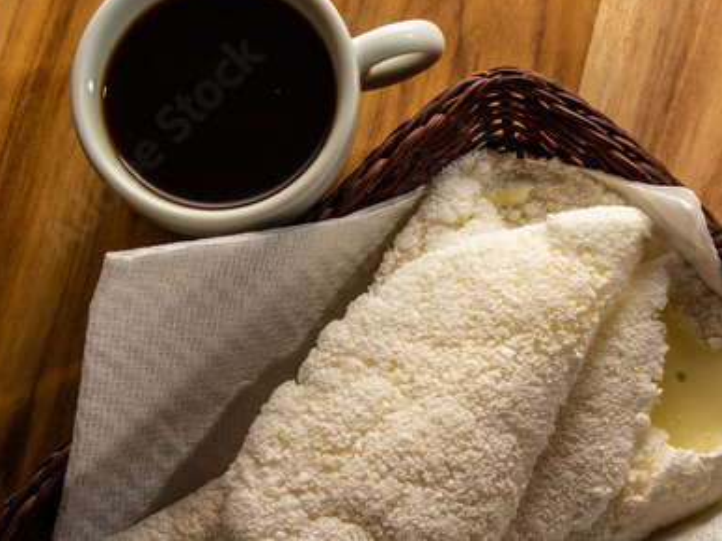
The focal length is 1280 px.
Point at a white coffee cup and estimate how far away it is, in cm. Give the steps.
Pixel: (306, 0)
Edge pixels: (75, 109), (441, 49)
Size in the image = √((441 - 75)² + (109 - 49)²) = 371 px
Real size ≈ 9.8 cm
Depth = focal length · real size / size in the image = 1280 · 9.8 / 371 = 33.8 cm
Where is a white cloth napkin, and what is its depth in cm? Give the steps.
Pixel: (245, 347)
Edge pixels: (83, 392), (709, 241)
Size in the image = √((709 - 83)² + (392 - 241)²) = 644 px
Real size ≈ 18.0 cm
Depth = focal length · real size / size in the image = 1280 · 18.0 / 644 = 35.8 cm
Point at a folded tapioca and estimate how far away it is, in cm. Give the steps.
Pixel: (437, 387)
Edge pixels: (232, 536), (642, 215)
Size in the image = √((642 - 232)² + (536 - 215)²) = 521 px
Real size ≈ 14.1 cm
Depth = focal length · real size / size in the image = 1280 · 14.1 / 521 = 34.6 cm
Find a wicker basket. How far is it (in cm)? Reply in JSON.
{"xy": [571, 142], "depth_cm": 37.9}
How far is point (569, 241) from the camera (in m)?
0.355
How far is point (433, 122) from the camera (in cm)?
36.1
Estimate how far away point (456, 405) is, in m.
0.342
